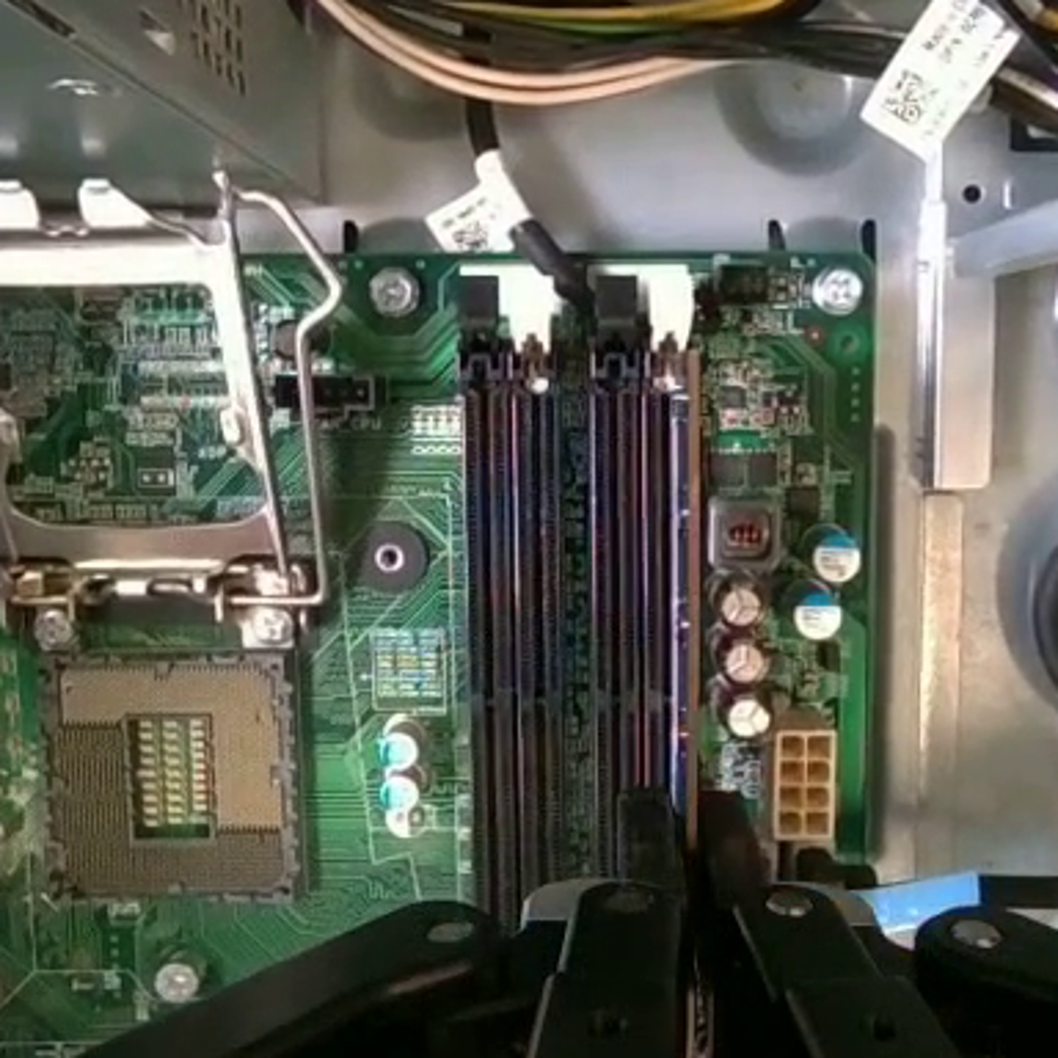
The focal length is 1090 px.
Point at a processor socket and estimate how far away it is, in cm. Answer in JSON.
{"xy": [172, 767], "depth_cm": 18.2}
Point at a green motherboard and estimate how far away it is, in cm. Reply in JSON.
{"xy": [803, 406], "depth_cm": 18.0}
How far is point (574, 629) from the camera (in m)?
0.177
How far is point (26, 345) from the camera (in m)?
0.174
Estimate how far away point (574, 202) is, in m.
0.184
